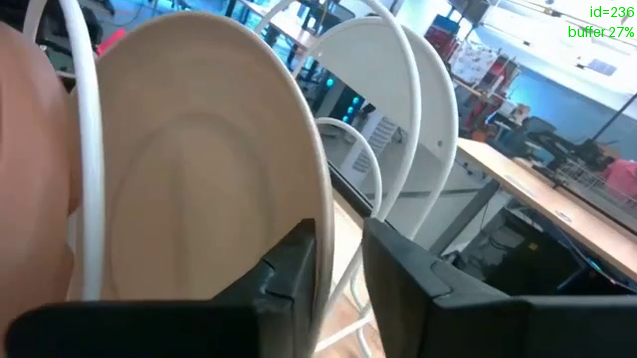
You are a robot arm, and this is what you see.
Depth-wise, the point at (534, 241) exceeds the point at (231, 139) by 6 ft.
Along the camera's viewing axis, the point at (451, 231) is 7 ft out.
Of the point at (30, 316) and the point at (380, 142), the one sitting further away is the point at (380, 142).
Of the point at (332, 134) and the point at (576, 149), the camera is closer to the point at (576, 149).
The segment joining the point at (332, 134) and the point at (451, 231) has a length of 5 ft.
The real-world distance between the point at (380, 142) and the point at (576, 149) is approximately 5 ft.
